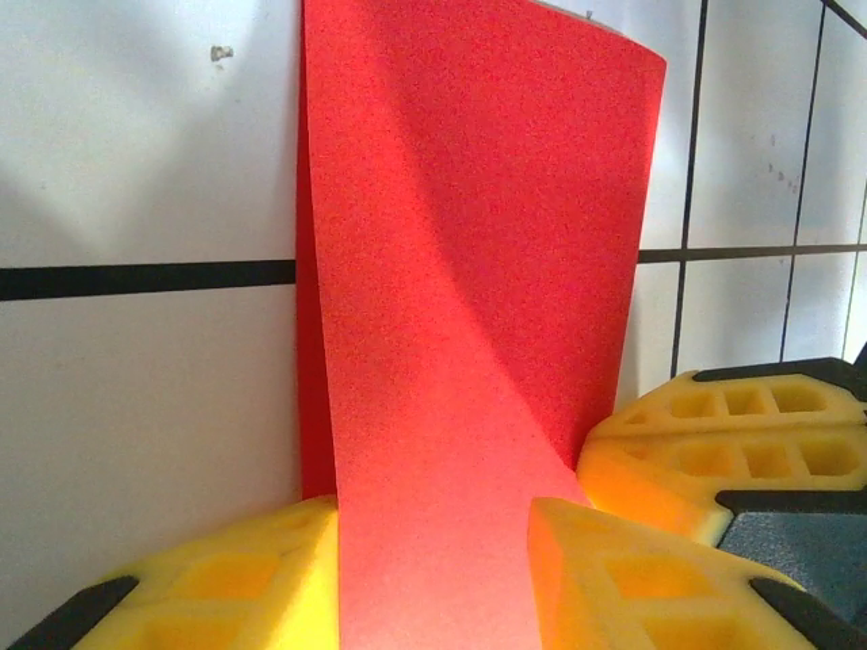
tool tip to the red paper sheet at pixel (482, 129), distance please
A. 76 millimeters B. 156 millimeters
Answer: A. 76 millimeters
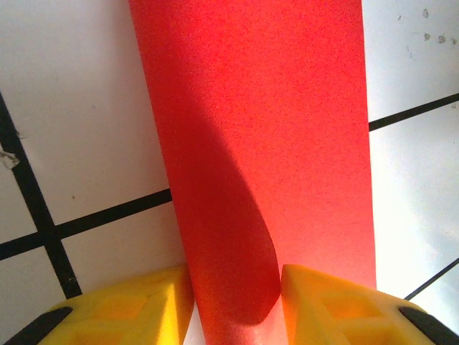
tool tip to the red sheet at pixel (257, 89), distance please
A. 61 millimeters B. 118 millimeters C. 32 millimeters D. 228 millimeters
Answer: A. 61 millimeters
